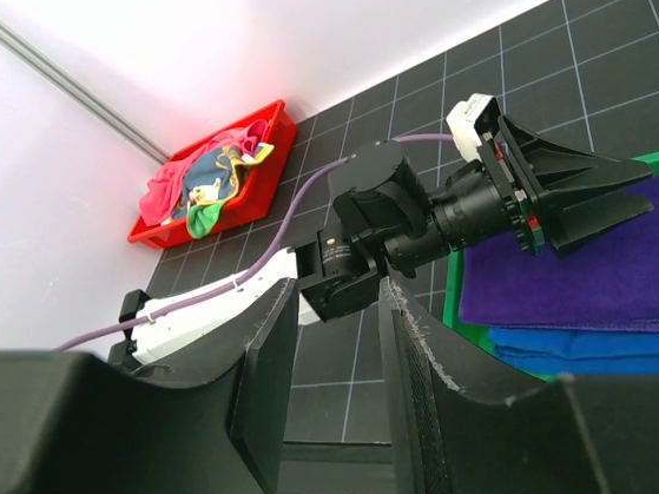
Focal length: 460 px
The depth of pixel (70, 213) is 41.2 inches.
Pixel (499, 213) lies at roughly 14.4 inches from the camera.
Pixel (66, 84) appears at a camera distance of 42.6 inches.
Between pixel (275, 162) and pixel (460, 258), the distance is 22.0 inches.
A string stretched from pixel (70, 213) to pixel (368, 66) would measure 28.9 inches.
